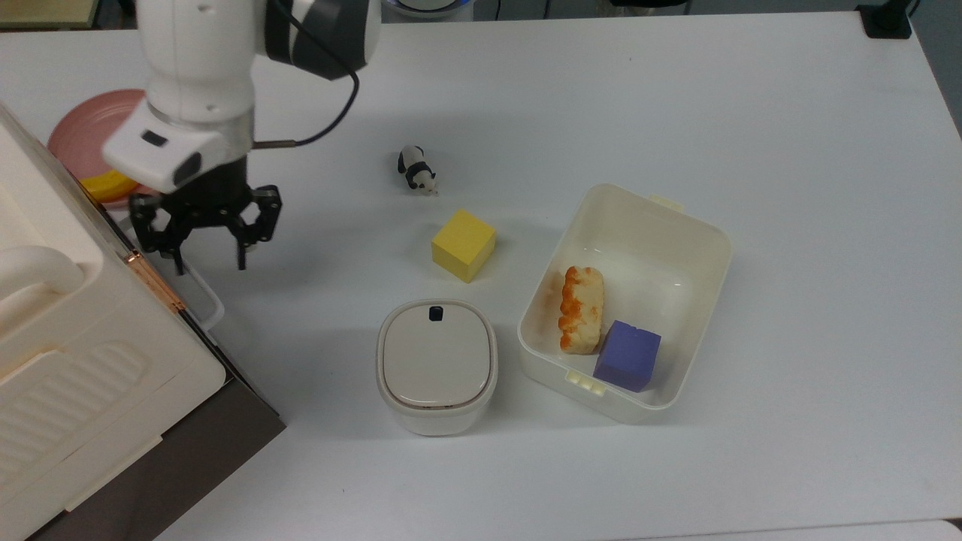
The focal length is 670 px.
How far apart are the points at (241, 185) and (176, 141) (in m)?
0.096
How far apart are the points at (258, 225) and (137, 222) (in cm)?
11.9
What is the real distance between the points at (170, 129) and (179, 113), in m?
0.018
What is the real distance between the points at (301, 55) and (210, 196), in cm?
15.3
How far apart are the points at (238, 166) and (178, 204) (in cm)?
8.0
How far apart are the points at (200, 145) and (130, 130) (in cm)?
5.6
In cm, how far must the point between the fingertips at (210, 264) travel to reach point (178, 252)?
4.9
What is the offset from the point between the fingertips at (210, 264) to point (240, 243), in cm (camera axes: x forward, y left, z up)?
-2.6, -4.2, 2.3
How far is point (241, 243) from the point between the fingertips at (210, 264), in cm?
5.5
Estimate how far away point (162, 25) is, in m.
0.484
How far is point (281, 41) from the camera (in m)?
0.575
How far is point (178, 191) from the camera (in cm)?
61.0
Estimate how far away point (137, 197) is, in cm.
63.9
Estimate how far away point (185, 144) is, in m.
0.545
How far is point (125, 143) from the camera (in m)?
0.537
